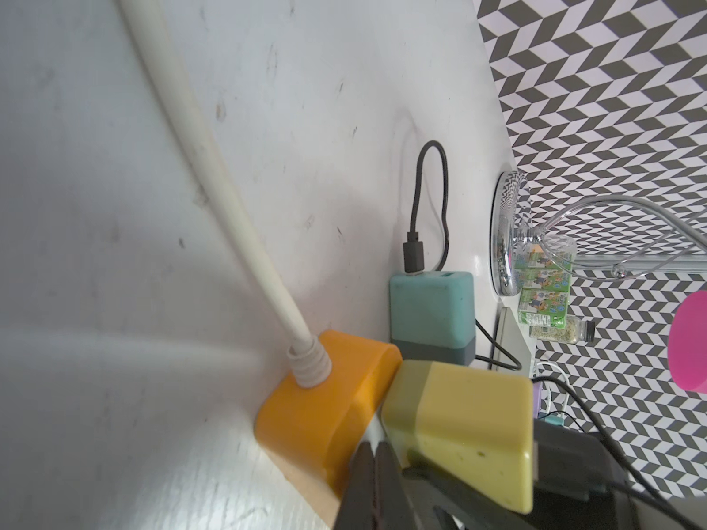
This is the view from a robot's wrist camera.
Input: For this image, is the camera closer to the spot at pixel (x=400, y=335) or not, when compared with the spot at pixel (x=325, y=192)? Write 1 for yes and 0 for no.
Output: 0
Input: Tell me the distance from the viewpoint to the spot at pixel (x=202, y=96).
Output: 8 centimetres
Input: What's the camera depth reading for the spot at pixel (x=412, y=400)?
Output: 10 centimetres
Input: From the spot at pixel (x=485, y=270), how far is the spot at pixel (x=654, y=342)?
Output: 67 centimetres
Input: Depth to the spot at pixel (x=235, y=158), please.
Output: 9 centimetres
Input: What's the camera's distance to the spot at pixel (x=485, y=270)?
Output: 34 centimetres
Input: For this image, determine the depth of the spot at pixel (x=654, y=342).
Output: 68 centimetres
